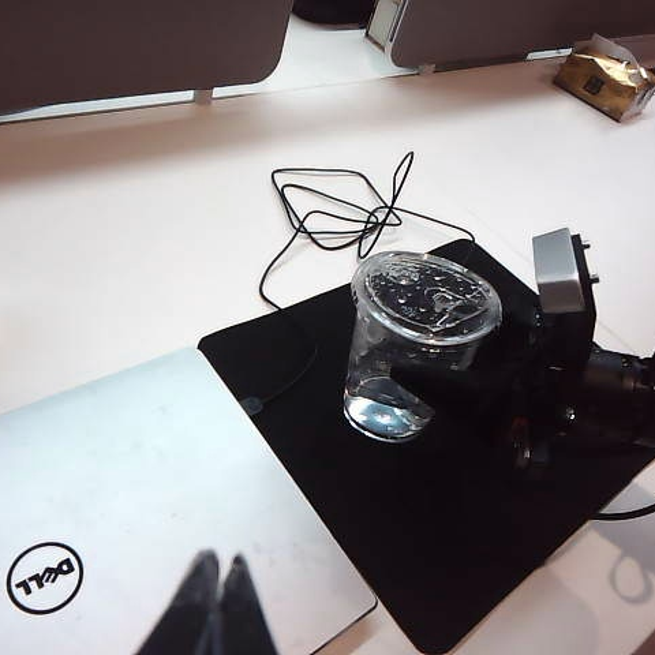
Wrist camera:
[INFO] the laptop at [42, 528] distance along gripper axis (centimeters): 19.9
[INFO] the laptop at [42, 528] side relative to gripper (left/right): left
